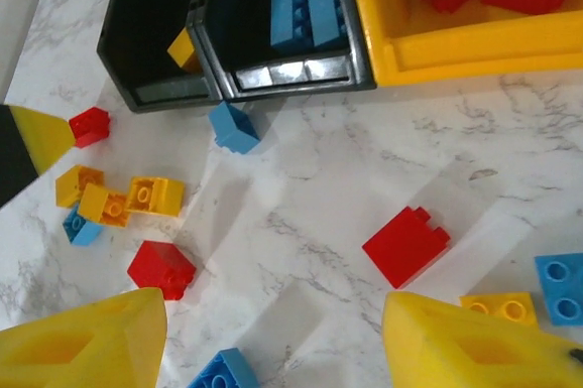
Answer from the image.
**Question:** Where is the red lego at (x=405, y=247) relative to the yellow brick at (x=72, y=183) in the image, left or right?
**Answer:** right

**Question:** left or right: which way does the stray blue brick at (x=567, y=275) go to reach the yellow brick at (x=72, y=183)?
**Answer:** left

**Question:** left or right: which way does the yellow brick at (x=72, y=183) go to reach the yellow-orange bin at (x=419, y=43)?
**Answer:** right

